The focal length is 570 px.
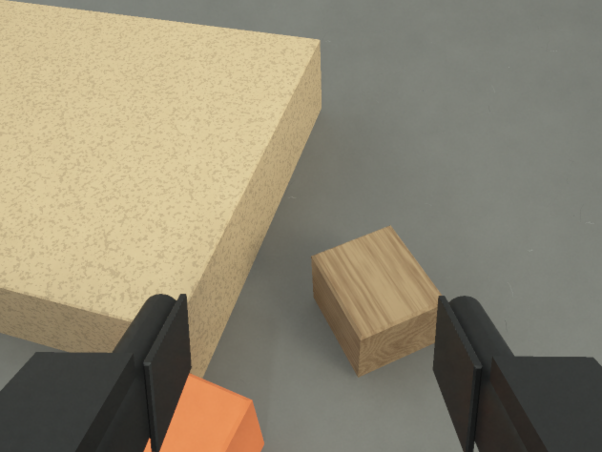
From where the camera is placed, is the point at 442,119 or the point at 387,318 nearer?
the point at 387,318

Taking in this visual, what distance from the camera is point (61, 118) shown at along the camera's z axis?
301mm

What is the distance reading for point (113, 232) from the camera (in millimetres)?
248

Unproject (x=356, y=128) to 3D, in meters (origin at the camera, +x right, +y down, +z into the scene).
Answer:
(0.035, -0.062, 0.363)

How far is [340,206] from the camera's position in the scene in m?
0.321

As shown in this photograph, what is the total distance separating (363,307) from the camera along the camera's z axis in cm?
23.5

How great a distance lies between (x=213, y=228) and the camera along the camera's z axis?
0.247 m

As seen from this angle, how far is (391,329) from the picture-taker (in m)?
0.232

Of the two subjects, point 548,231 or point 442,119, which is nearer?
point 548,231

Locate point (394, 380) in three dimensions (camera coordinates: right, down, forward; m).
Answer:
(0.042, 0.069, 0.253)

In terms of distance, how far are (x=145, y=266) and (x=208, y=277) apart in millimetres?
26

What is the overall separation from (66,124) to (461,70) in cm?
26.1

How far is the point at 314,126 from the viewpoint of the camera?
36.6cm

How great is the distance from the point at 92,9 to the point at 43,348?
0.321m

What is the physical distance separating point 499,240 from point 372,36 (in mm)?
205

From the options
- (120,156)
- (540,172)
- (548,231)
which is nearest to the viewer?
(120,156)

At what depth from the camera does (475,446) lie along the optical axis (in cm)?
23.3
